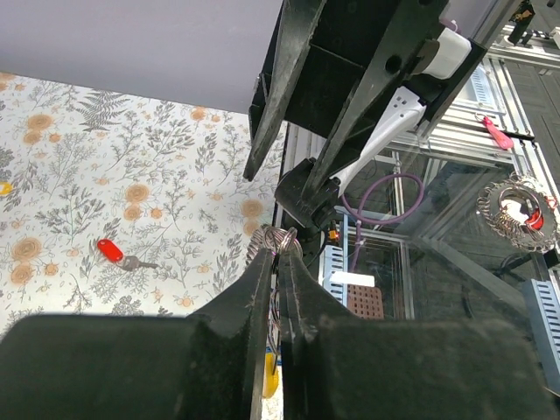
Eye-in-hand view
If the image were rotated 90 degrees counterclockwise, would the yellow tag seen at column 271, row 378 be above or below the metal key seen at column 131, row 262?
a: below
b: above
b

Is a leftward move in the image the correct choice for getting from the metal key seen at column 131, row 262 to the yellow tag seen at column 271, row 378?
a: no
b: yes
a

